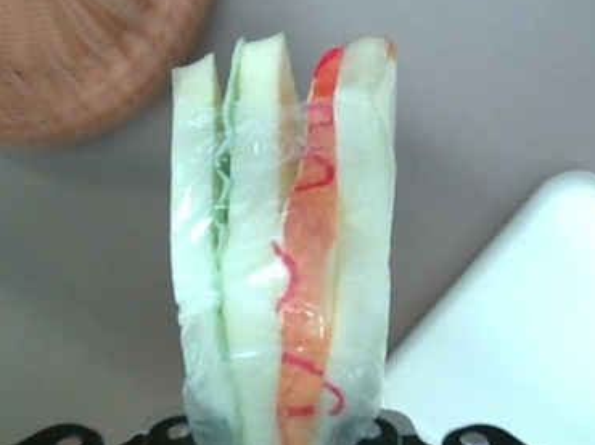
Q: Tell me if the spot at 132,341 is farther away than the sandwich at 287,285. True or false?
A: True
